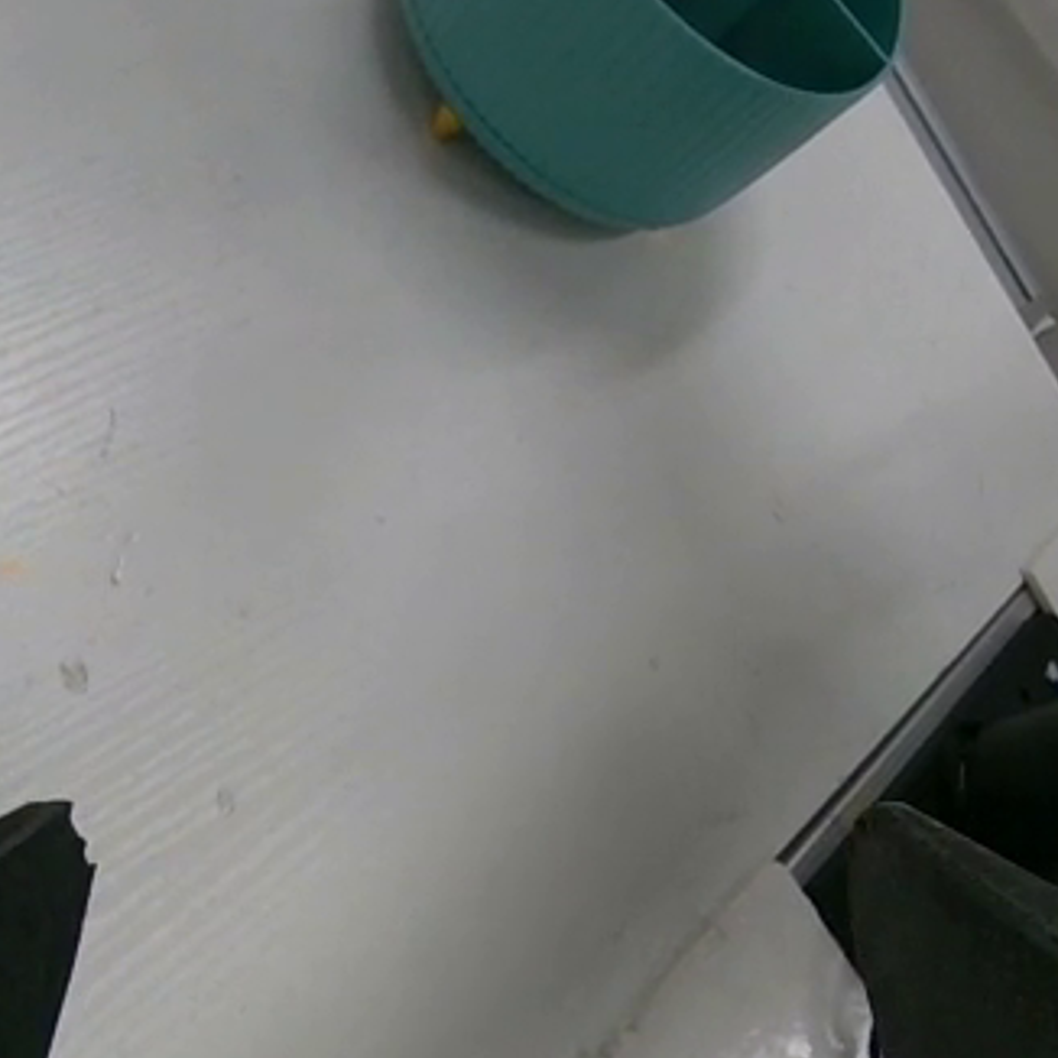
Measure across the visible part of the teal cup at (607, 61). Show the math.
True span ≈ 14.2 cm
Edge pixels: (423, 61), (887, 61)
Apparent span = 887 - 423 = 464 px
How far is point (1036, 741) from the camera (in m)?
0.421
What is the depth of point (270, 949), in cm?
30.5
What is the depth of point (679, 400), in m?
0.436
